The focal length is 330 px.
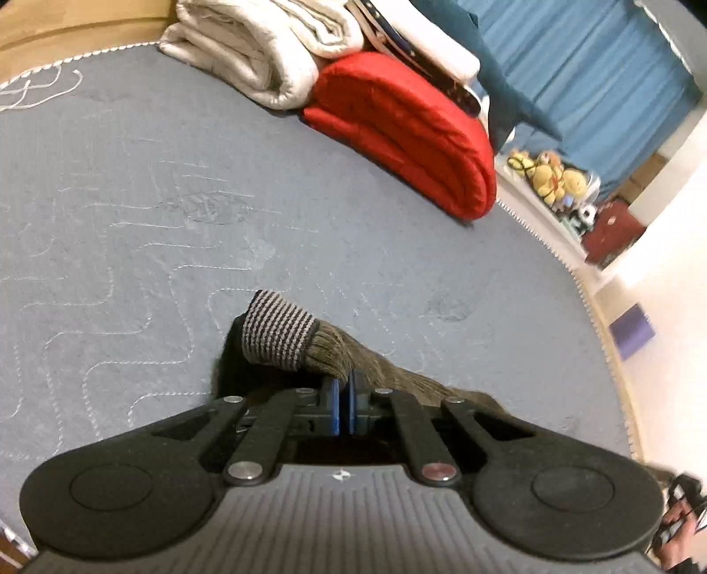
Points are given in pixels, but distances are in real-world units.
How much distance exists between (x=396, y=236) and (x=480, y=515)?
62.4 cm

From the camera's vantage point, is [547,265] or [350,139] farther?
[547,265]

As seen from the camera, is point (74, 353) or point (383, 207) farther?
point (383, 207)

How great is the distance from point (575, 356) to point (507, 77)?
5.468 ft

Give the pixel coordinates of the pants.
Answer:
(283, 336)

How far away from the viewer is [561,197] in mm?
1382

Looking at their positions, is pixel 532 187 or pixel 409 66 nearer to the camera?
pixel 409 66

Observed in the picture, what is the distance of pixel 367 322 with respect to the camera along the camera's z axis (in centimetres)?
44.6

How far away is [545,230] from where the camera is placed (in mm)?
1371

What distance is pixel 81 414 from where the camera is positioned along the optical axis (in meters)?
0.195

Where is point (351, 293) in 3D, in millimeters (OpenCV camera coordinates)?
(10, -2, 464)

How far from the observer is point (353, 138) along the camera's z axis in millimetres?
806

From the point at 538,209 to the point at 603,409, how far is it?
96.7 cm

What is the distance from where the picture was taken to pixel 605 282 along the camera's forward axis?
1.423 m

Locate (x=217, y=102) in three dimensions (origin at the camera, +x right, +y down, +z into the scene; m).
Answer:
(-0.301, -0.456, 0.643)

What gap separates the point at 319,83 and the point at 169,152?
0.468m

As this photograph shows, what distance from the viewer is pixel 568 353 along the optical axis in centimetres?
78.6

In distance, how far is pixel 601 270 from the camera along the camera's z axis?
1.384 meters
